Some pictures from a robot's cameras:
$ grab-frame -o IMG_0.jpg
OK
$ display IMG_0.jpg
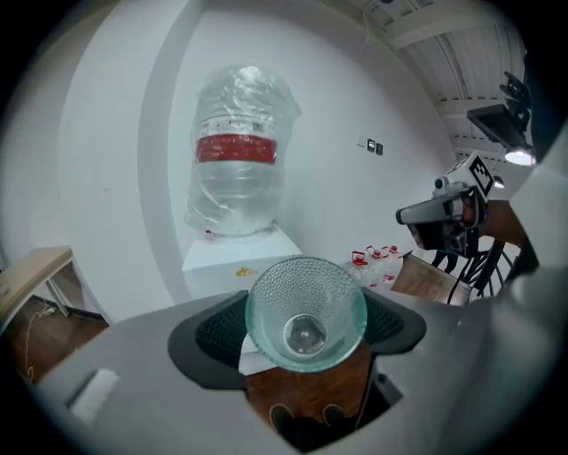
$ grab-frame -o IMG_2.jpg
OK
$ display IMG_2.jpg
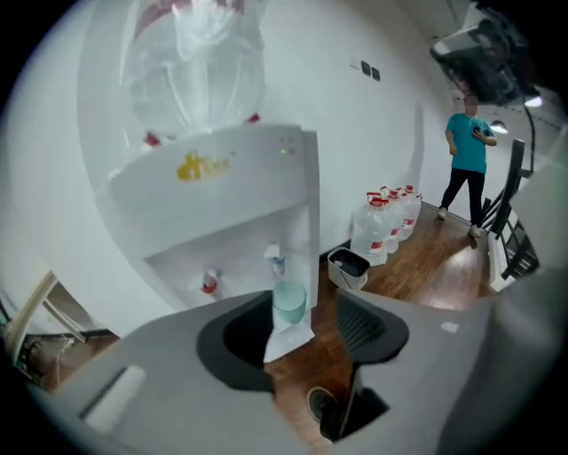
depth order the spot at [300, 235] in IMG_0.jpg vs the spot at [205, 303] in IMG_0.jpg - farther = spot at [300, 235] in IMG_0.jpg
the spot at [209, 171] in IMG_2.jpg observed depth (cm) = 12
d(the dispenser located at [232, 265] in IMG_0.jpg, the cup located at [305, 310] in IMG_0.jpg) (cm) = 23
